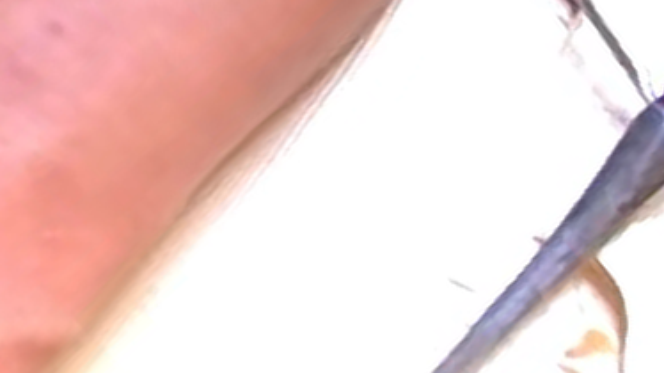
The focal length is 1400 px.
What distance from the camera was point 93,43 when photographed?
24.2cm

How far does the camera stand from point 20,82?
0.784 ft

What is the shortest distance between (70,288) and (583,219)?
99mm

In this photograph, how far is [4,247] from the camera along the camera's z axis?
0.772 feet

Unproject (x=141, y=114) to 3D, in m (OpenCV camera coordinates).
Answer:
(-0.033, -0.012, 0.246)

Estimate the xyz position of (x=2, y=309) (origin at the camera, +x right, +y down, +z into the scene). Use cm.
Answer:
(-5.5, 2.1, 23.4)

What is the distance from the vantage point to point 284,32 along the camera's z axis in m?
0.258

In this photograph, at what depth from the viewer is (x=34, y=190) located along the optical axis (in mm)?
238

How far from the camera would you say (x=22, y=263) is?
23.7 centimetres

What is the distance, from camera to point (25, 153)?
0.237m

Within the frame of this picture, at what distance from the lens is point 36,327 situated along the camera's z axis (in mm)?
238

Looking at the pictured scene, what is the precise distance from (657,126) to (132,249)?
104 mm

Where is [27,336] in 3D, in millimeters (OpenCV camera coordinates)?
(-51, 25, 237)

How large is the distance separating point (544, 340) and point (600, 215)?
0.027 metres

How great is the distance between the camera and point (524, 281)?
269 mm
